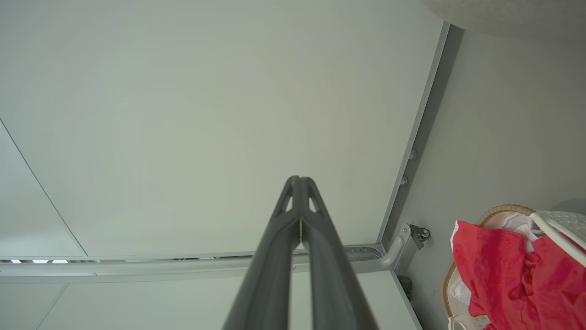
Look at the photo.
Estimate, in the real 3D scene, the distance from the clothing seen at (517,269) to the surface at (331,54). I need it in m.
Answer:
about 0.558 m
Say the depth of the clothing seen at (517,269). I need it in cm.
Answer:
about 32.6 cm
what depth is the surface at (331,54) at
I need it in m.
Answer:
about 0.565 m
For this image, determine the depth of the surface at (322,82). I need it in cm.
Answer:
about 60.0 cm
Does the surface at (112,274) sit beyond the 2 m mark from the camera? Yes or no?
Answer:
no
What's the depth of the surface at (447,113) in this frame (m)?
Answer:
about 0.643 m
